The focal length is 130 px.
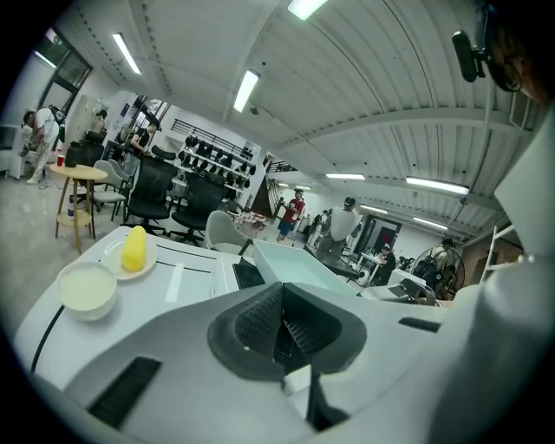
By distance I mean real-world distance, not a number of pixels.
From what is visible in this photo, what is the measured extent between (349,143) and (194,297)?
3217 millimetres

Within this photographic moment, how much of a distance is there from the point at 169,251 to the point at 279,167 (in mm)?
5186

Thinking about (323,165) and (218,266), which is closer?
(218,266)

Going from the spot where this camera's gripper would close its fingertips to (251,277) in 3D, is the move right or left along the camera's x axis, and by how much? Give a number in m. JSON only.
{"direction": "left", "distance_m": 0.061}

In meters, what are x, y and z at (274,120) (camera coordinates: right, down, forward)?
(-0.117, -2.055, 2.318)

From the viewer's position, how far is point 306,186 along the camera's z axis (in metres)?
4.947

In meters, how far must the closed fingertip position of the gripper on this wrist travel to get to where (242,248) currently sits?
1.131

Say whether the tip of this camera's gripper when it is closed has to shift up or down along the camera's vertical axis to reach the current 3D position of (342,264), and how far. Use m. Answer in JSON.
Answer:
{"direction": "down", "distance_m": 0.534}

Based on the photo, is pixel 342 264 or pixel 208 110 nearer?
pixel 342 264

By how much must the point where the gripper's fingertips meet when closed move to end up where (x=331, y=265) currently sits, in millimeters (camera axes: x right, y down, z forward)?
(556, 455, 1224)

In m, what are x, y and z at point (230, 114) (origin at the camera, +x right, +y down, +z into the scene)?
(-1.354, -2.846, 2.864)

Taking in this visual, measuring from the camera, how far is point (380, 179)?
2984mm

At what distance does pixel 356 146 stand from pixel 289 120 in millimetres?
1552

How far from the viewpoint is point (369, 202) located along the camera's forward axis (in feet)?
14.631

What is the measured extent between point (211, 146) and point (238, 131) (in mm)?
1234

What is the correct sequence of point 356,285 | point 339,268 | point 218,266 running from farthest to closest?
point 356,285 → point 339,268 → point 218,266

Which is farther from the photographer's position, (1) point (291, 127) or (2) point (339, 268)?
(1) point (291, 127)

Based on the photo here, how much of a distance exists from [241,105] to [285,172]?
305.9cm

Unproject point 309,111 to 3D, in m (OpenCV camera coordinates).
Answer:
(0.532, -1.987, 1.968)

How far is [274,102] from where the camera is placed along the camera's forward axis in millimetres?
2020

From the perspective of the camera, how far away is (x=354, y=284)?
263.5 centimetres

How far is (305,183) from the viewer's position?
16.186 ft

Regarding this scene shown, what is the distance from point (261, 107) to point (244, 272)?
3.181 m

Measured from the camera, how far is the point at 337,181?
4521mm

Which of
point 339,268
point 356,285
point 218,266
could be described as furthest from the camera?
point 356,285

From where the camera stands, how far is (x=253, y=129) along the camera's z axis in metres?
3.384

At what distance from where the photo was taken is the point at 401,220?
378.6cm
